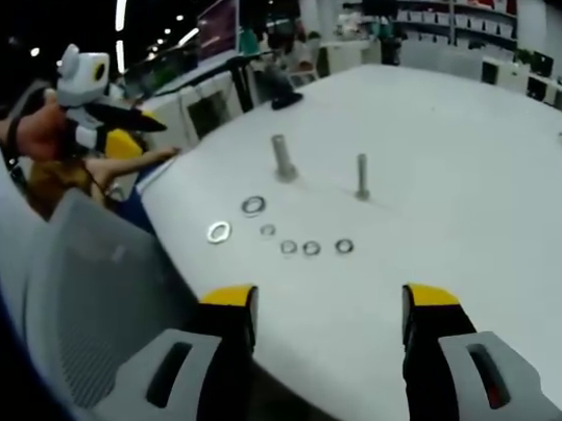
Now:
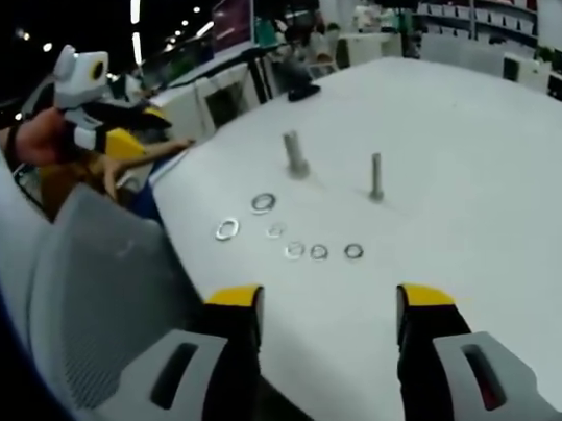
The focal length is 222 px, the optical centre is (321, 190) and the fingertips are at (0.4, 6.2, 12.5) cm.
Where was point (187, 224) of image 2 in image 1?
[178, 229]
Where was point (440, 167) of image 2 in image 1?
[423, 166]
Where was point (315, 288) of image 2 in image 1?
[309, 283]
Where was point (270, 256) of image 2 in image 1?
[263, 256]
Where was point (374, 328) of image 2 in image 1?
[368, 325]
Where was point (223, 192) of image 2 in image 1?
[213, 197]
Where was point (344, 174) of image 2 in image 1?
[331, 176]
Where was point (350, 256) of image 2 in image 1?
[342, 251]
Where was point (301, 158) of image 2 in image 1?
[289, 163]
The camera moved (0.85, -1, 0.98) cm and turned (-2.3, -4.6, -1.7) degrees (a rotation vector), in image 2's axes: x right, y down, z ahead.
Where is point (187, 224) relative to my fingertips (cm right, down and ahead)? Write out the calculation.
Match in image 1: (178, 229)
Lens distortion: too large to triangulate
Depth ~ 28.0 cm
Right of the camera ~ -19.8 cm
Down from the camera ~ 5.1 cm
From the fingertips = (right, down, depth) - fingertips = (-19.8, 5.1, 28.0) - (0.4, 6.2, 12.5) = (-20.2, -1.1, 15.5) cm
Would the fingertips close on that exact spot? no
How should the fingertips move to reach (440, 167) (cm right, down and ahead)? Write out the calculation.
Match in image 1: (423, 166)
Lens distortion: too large to triangulate
Depth ~ 28.2 cm
Right of the camera ~ 16.9 cm
Down from the camera ~ -3.2 cm
From the fingertips = (right, down, depth) - fingertips = (16.9, -3.2, 28.2) - (0.4, 6.2, 12.5) = (16.5, -9.4, 15.7) cm
Would the fingertips close on that exact spot? no
